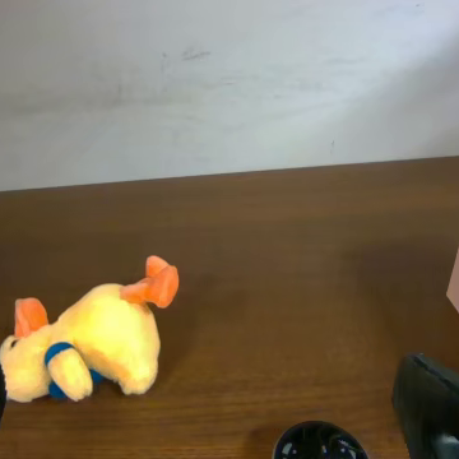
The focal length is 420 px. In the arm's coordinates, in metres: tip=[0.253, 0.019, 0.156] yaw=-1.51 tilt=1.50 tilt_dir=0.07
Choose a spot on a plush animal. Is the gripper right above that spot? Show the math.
Plush animal: pixel (100, 344)
Spot straight below the gripper: below the image
Offset right in the image: about -0.083 m
Offset up in the image: about 0.143 m
Image right, in the arm's axes = (cos(yaw), sin(yaw)) = (cos(-1.51), sin(-1.51)) = (0.061, -0.998)
Image up, in the arm's axes = (-sin(yaw), cos(yaw)) = (0.998, 0.061)
Move = offset right * image right + offset up * image up = -0.083 * (0.061, -0.998) + 0.143 * (0.998, 0.061) = (0.138, 0.092) m
Goal = tip + move = (0.253, 0.019) + (0.138, 0.092) = (0.391, 0.111) m
Length of the move = sqrt(0.138^2 + 0.092^2) = 0.166 m
Lined up (within 0.02 m)? 0.166 >= 0.02, so no
